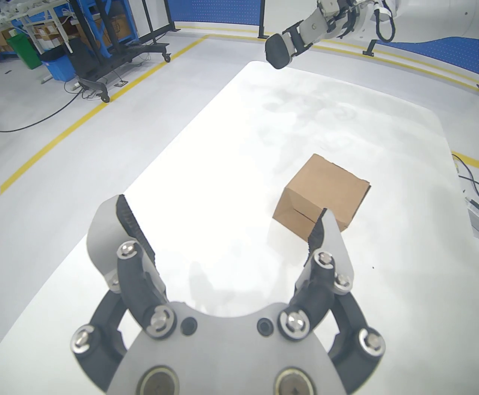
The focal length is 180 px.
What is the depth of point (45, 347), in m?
0.182
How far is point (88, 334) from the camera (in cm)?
6.0
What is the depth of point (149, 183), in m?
0.320
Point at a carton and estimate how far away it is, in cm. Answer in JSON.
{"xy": [324, 194], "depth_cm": 21.0}
